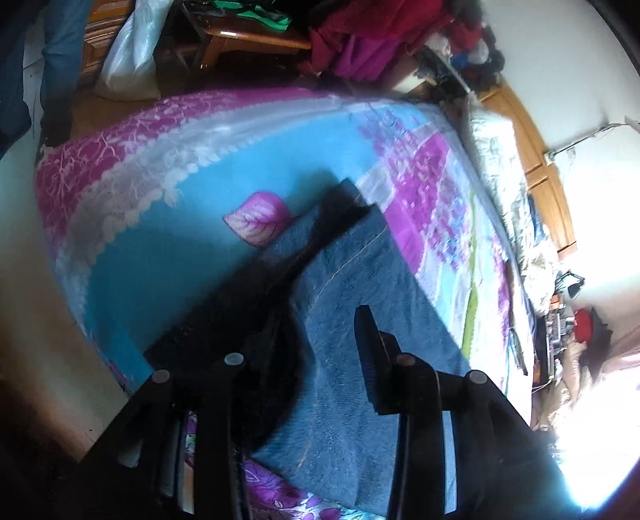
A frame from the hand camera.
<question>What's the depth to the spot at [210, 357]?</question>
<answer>3.9 in</answer>
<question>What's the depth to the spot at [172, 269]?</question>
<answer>4.0 in</answer>
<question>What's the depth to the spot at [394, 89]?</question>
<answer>33.5 in</answer>
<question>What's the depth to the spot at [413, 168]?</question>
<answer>14.3 in</answer>
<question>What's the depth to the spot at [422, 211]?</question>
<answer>12.6 in</answer>
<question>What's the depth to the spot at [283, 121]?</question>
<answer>7.5 in</answer>
